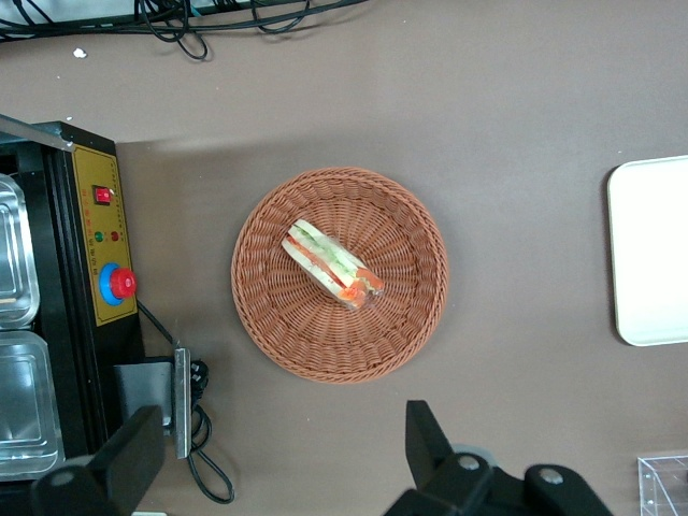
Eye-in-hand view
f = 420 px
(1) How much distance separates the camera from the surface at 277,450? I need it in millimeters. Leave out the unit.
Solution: 646
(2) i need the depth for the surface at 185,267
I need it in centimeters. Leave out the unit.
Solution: 63.0
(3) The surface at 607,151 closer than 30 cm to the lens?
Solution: No.
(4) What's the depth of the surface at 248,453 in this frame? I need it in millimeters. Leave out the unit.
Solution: 649
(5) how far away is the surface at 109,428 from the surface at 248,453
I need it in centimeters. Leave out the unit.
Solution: 20.8
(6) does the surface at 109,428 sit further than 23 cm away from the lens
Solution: Yes.
